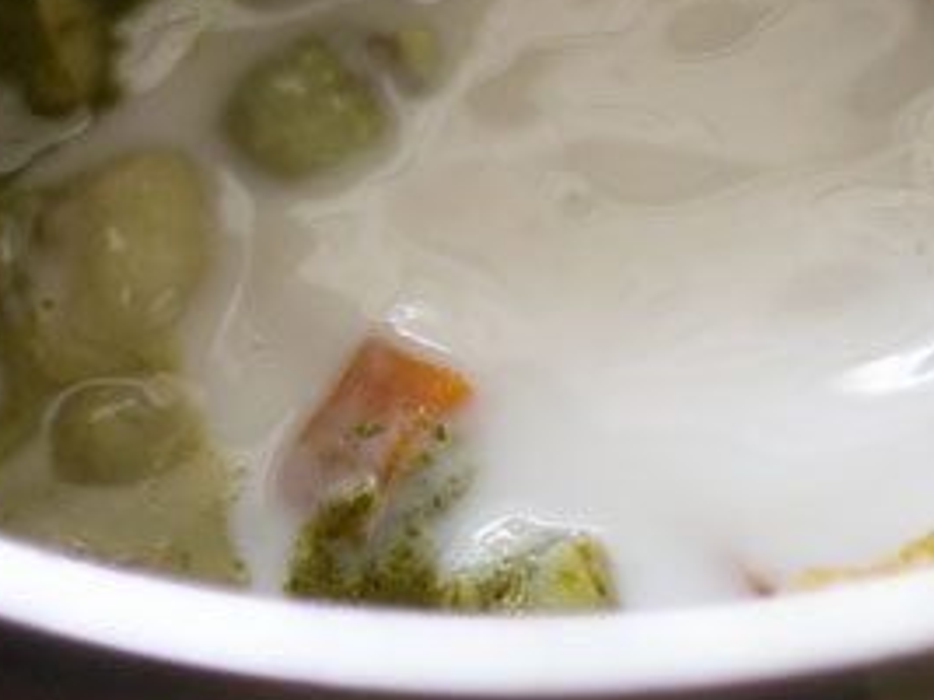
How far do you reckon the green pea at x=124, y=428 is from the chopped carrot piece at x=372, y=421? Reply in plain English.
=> Around 18 mm.
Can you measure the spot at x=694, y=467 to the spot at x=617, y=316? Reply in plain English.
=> I'd say 14 mm.
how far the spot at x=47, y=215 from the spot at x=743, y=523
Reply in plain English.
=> I get 57 mm.
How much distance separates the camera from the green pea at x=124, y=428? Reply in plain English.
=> Roughly 352 mm.
